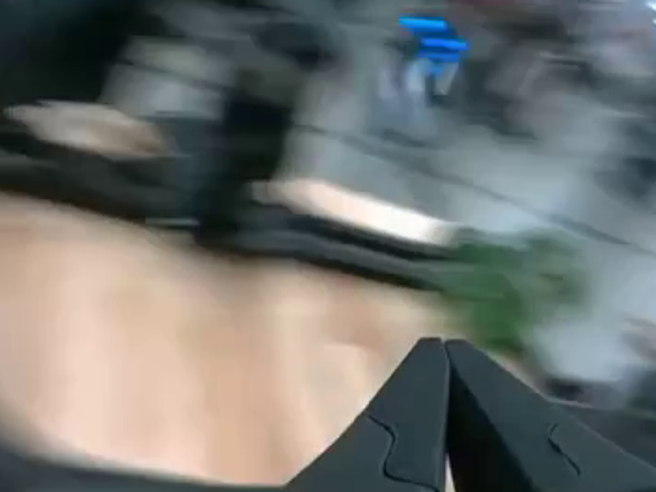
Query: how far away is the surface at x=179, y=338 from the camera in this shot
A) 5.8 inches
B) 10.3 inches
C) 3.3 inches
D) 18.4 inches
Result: D
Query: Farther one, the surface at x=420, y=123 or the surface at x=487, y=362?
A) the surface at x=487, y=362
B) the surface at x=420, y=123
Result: B
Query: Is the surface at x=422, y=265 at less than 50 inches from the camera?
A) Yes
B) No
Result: A
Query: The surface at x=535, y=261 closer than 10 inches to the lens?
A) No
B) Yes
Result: A
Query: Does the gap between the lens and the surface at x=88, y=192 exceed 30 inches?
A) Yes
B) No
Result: B
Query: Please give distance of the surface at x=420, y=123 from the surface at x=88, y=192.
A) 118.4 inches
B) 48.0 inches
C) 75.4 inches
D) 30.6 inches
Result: A
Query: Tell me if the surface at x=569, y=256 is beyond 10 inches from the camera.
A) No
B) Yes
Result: B
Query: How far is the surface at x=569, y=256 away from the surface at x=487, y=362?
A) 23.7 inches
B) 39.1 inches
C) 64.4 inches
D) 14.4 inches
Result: A
